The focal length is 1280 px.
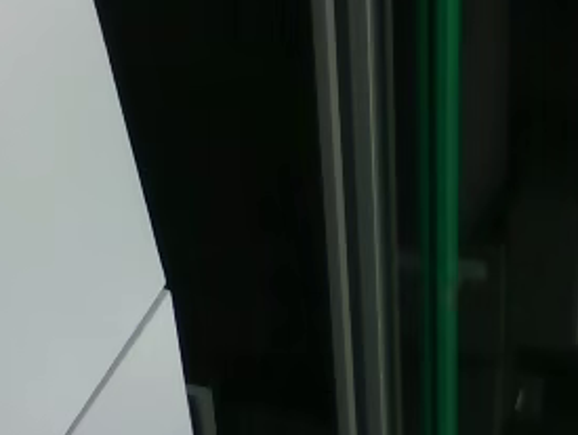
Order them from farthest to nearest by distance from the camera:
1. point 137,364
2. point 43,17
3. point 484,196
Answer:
point 484,196 → point 137,364 → point 43,17

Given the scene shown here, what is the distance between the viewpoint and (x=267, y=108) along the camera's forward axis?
2.66 metres

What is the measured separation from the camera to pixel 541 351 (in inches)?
120.39

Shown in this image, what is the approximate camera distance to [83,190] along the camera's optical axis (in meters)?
0.80

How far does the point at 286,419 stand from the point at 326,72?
0.95 metres

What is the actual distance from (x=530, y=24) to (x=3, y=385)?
2.09m

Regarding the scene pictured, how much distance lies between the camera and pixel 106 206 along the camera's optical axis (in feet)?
2.73

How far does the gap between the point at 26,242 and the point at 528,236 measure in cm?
227.0

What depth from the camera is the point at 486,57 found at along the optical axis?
8.579 ft

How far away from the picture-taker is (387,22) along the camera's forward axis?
253.1 centimetres

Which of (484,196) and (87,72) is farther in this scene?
(484,196)

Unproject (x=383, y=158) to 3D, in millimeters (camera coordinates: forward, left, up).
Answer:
(2674, -193, 121)

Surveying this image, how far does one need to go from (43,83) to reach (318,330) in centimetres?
219.7

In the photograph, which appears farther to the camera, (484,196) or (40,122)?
(484,196)

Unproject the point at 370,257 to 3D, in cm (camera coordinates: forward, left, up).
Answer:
(274.5, -17.4, -8.5)

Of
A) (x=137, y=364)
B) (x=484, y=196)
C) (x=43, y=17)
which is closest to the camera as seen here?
(x=43, y=17)

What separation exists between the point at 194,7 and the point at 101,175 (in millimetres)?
1842

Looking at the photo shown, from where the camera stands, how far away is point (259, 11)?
256.4 centimetres

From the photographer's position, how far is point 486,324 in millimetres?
2987

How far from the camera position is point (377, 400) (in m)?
2.93

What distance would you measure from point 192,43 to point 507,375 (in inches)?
44.65

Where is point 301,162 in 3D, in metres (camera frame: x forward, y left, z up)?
(2.698, -0.026, 0.114)

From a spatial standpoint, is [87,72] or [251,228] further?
[251,228]
